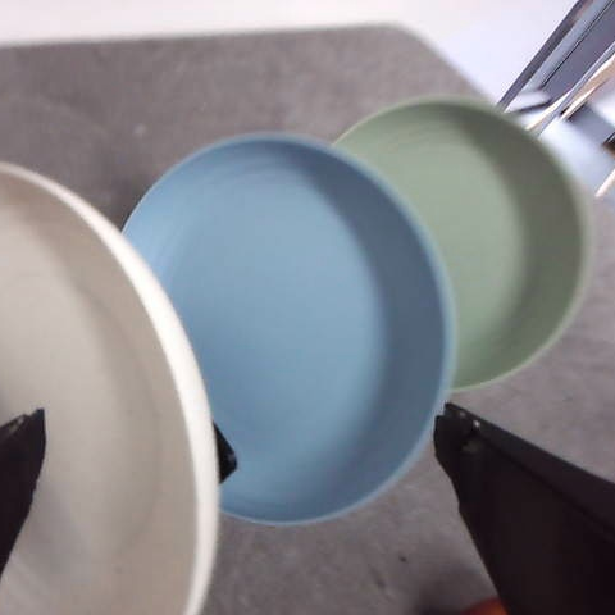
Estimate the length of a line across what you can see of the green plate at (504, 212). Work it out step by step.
Real size: about 17.4 cm
Opposite edges: (425, 100), (545, 346)
Size in pixels = sqrt((545 - 425)^2 + (346 - 100)^2) = 274 px
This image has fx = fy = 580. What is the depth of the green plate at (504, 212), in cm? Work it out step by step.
Distance = focal length * real size / size in pixels = 580 * 17.4 / 274 = 36.8 cm
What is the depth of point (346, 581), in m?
0.08
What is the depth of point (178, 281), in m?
0.35
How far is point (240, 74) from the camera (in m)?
0.63
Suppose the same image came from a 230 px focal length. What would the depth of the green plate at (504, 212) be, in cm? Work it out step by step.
Distance = focal length * real size / size in pixels = 230 * 17.4 / 274 = 14.6 cm
